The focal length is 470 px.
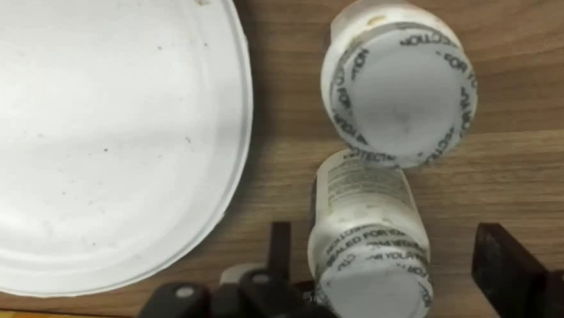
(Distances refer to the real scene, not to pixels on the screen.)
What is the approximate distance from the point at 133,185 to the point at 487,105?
0.176 m

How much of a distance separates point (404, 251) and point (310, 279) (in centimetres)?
11.6

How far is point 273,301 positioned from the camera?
0.110m

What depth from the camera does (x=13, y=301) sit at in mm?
281

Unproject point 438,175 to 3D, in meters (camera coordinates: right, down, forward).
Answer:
(0.077, 0.008, 0.227)

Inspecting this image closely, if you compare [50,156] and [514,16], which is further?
[50,156]

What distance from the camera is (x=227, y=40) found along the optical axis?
19.4cm

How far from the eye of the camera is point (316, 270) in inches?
6.38

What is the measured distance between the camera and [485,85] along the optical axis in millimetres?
209

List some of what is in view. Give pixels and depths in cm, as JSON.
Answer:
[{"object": "sealed white pill bottle", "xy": [370, 246], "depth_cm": 14.7}]

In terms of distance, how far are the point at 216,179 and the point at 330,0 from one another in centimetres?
9.4

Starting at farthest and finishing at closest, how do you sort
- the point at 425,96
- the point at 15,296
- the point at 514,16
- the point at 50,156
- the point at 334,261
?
the point at 15,296
the point at 50,156
the point at 514,16
the point at 334,261
the point at 425,96

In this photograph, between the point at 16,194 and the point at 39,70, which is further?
the point at 16,194

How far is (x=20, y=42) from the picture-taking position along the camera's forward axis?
219mm

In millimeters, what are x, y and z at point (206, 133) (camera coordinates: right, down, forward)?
(-35, -12, 220)

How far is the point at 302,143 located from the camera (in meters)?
0.227

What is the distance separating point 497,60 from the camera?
8.03 inches

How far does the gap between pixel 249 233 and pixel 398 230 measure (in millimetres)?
109
